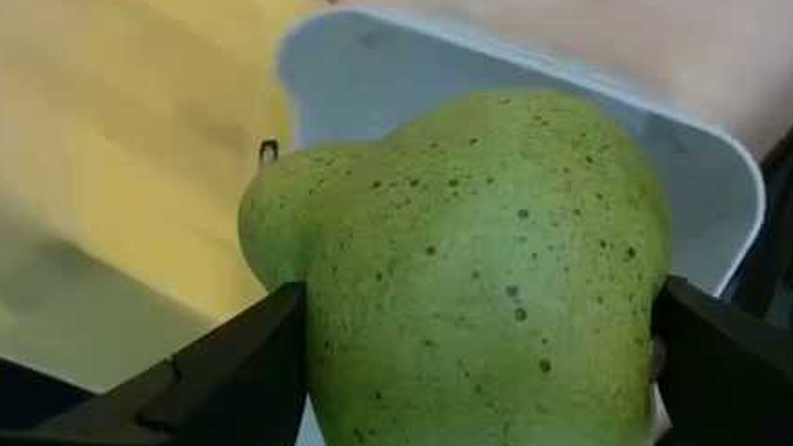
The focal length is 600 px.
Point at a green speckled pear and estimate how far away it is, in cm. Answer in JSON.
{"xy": [470, 235], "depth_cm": 8.7}
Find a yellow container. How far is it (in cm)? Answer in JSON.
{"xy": [102, 99], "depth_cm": 27.1}
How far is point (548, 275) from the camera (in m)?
0.09
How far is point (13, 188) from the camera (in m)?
0.30
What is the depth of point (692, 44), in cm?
21.6
